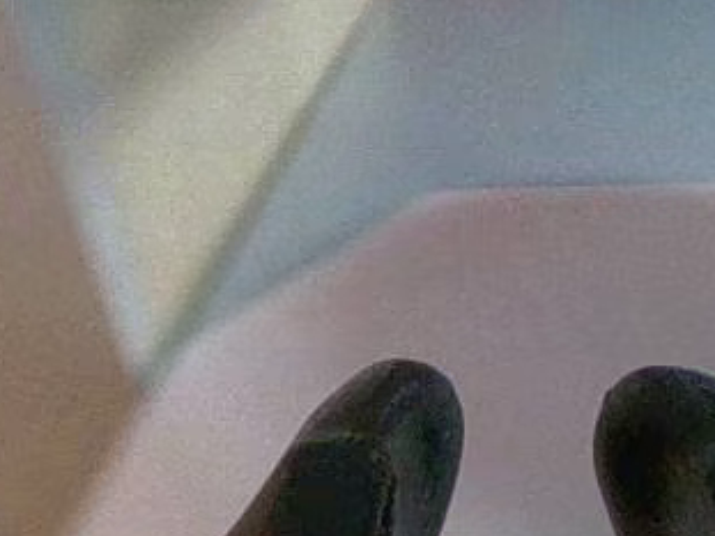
Between point [348, 178] and point [249, 360], the nearer to the camera turns out to be point [249, 360].
Along the camera's viewing axis, point [145, 205] is 0.39 m out.
From the camera's viewpoint, the farther of point [102, 532] and point [355, 297] is point [355, 297].
From the lens, point [224, 387] is about 0.33 m away.
Along the camera's viewing axis, point [125, 81] is 0.38 m out.
Point [355, 297] and point [125, 81] are 0.12 m apart.
The distance separating point [224, 387] and point [348, 178] is roughly 0.18 m.
